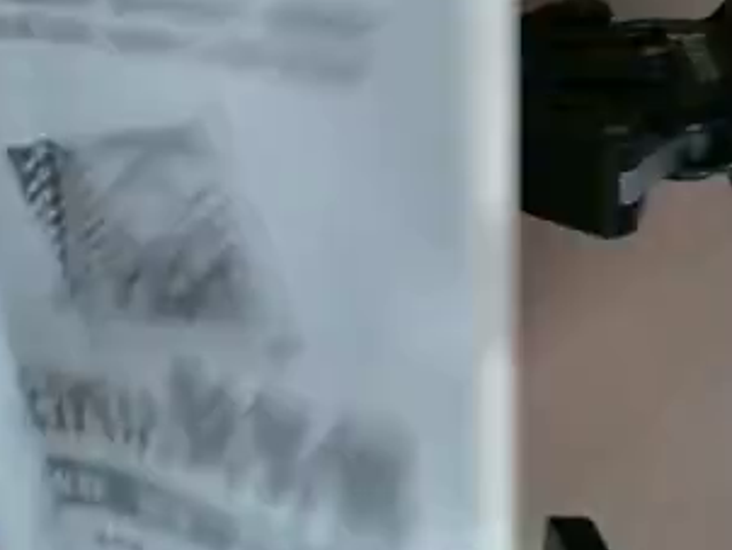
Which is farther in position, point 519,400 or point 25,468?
point 519,400

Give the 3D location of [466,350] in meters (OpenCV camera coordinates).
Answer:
(0.011, 0.008, 0.109)

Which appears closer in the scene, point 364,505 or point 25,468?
point 364,505

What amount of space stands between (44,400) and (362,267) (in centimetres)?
6.5

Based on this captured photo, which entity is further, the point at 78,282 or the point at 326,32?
the point at 78,282

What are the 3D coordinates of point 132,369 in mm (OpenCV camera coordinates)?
(-34, 14, 135)

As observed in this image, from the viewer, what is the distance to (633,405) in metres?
0.51

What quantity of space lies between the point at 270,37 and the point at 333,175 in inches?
0.67

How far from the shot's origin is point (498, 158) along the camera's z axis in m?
0.13

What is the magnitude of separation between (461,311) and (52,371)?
0.07 m

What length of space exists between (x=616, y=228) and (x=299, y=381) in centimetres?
13.3

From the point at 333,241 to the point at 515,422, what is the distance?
34.7cm

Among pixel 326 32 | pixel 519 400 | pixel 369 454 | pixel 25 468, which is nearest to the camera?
pixel 326 32

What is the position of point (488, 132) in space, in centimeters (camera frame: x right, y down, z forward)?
(1.6, -1.9, 12.7)

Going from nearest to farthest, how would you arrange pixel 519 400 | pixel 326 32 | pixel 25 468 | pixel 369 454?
pixel 326 32 < pixel 369 454 < pixel 25 468 < pixel 519 400

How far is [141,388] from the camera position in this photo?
136 millimetres

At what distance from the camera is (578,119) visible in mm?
235

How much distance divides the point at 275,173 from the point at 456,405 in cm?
3.5

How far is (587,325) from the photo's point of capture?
0.45 m

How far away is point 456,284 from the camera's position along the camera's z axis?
10.6 centimetres

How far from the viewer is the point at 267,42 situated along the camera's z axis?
10.4cm

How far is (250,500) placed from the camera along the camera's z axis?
0.434ft

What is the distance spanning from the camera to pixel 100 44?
11.8cm
